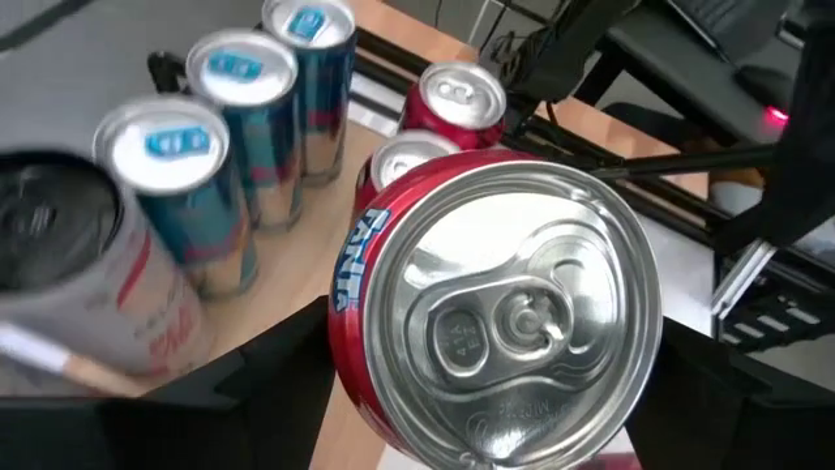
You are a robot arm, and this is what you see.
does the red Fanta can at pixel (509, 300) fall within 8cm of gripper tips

Yes.

